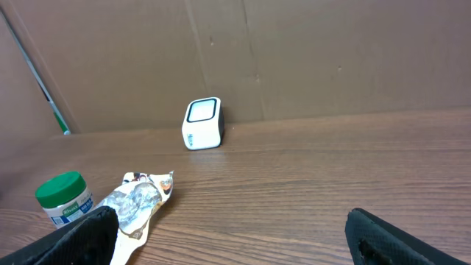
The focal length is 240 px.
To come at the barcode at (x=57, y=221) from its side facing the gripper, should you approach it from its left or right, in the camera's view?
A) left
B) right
B
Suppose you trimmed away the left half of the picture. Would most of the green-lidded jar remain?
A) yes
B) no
B
